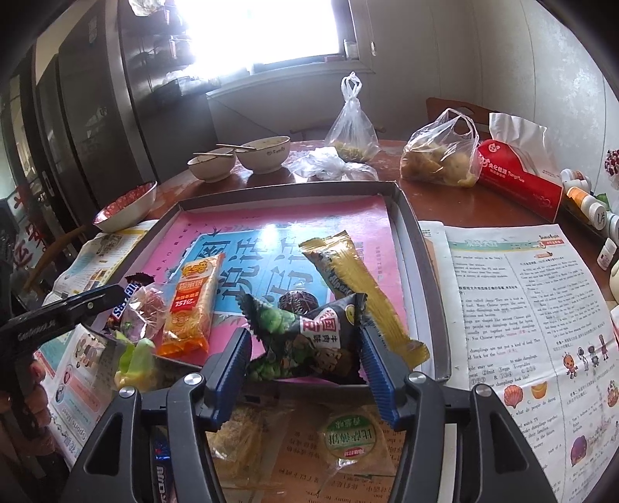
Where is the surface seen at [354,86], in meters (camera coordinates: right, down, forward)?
(0.087, -0.333, 0.327)

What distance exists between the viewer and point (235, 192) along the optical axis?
11.49 inches

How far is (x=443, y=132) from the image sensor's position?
29.3 centimetres

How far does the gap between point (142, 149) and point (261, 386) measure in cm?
100.1

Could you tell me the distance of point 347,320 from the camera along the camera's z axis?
0.366 ft

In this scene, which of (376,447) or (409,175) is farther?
(409,175)

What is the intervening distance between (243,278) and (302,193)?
0.134 m

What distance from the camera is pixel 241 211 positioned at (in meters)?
0.300

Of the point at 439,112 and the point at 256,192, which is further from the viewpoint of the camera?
the point at 439,112

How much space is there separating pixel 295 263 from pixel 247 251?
5.7 cm

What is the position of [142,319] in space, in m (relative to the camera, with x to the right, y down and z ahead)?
(-0.128, 0.038, 0.151)

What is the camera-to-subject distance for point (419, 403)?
0.200 feet

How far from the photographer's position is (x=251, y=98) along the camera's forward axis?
1019 millimetres

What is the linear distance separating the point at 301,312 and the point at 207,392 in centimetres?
8.2

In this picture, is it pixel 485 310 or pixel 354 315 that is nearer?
pixel 354 315

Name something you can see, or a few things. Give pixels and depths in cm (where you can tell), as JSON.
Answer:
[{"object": "yellow wafer pack", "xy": [356, 279], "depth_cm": 14.4}, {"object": "red tissue box", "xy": [518, 178]}, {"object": "dark round snack", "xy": [298, 300], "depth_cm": 15.0}]

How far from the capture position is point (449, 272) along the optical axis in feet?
0.618

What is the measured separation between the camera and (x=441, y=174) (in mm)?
308
